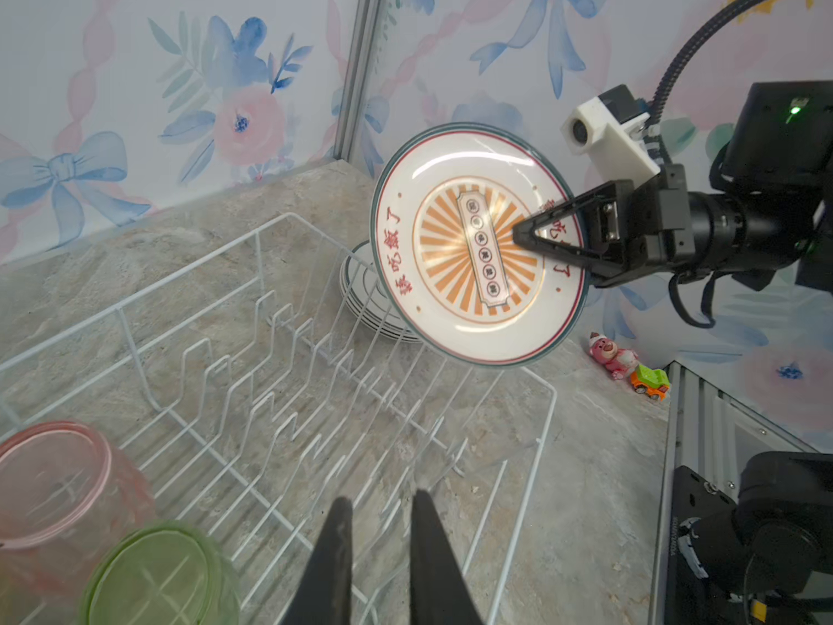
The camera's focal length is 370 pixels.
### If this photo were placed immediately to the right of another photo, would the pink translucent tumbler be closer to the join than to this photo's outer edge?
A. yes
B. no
A.

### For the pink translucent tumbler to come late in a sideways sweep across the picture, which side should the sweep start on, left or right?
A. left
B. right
B.

